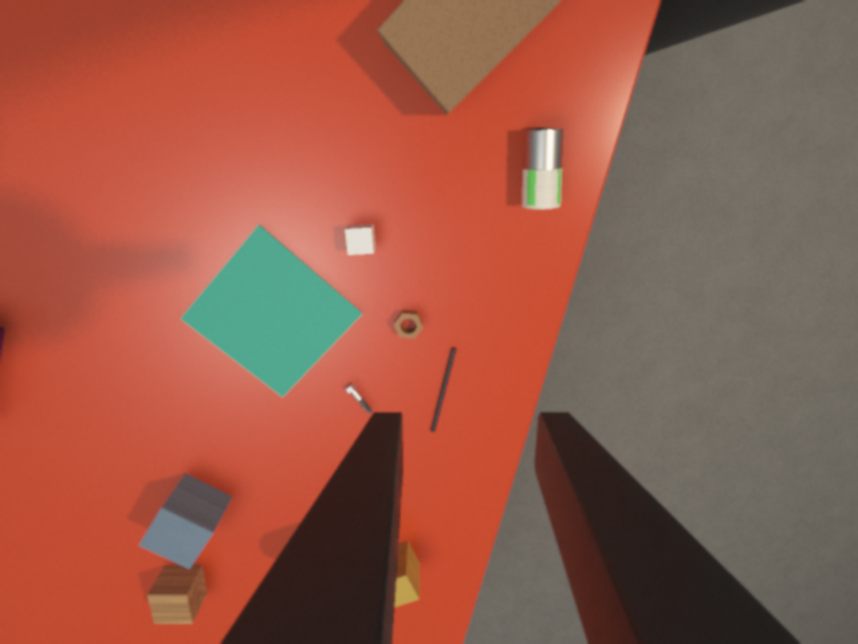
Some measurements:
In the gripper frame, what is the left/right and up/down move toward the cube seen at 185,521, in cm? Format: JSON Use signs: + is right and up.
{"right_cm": -20.0, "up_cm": -22.2}

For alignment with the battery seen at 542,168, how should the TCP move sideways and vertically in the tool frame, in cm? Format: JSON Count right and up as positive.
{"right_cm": 6.6, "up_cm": 4.4}

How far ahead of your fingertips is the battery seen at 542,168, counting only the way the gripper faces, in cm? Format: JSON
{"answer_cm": 24.9}

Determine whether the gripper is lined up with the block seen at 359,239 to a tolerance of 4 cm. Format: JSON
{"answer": false}

